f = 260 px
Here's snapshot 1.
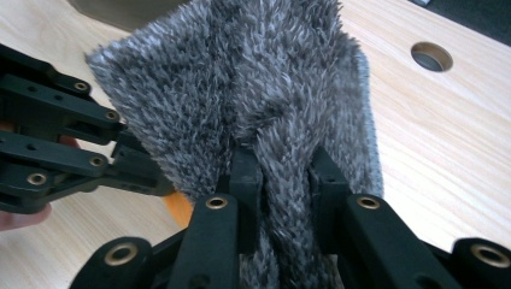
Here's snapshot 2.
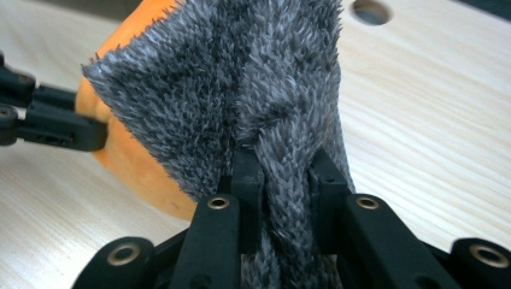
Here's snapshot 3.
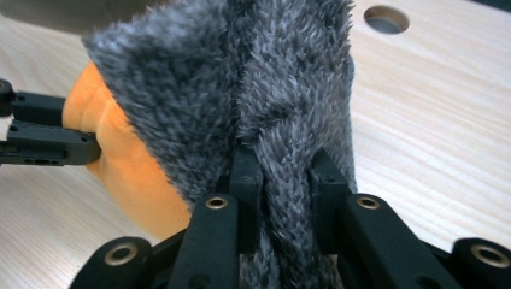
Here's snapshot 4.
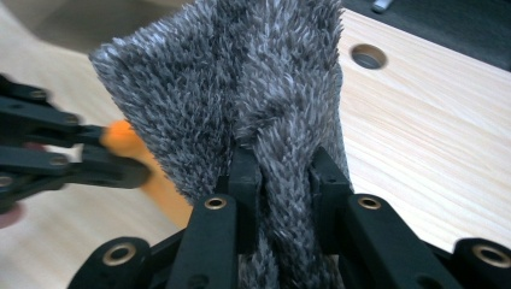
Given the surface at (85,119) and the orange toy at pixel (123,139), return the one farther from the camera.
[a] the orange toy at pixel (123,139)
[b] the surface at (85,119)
b
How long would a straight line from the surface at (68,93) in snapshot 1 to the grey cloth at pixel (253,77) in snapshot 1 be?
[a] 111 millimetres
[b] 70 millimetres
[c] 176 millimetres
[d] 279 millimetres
a
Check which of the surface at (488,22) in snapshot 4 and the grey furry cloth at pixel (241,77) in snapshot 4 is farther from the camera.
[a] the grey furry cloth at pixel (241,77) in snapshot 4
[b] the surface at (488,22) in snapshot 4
b
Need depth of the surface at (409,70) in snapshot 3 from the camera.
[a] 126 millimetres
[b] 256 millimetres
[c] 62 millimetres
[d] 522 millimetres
b
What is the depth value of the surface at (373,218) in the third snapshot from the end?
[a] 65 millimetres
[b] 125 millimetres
a
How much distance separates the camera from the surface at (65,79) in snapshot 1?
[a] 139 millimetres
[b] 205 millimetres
a
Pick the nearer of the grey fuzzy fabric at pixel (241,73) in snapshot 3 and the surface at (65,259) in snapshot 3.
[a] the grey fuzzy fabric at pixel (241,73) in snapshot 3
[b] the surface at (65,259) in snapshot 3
a
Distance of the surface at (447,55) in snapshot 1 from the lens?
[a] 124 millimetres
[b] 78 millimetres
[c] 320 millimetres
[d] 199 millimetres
c
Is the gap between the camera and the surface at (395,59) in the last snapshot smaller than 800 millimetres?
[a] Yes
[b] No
a
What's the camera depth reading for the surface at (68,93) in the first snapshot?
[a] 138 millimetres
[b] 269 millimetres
a
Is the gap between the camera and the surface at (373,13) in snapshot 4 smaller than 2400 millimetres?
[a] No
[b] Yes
b
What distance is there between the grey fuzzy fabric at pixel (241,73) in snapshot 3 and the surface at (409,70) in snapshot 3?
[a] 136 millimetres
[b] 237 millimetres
b
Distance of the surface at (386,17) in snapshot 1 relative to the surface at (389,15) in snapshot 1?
9 millimetres
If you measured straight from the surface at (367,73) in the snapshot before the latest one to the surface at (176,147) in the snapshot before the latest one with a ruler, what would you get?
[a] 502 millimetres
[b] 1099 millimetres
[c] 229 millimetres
c
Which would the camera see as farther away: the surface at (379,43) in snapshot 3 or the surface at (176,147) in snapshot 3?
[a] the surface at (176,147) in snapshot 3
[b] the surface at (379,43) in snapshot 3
b
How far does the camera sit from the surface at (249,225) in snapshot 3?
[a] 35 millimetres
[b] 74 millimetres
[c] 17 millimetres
b
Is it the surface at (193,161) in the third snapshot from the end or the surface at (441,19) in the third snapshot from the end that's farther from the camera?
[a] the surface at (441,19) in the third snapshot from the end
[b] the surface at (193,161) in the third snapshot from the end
a
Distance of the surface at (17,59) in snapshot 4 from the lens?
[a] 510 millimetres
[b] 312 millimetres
b
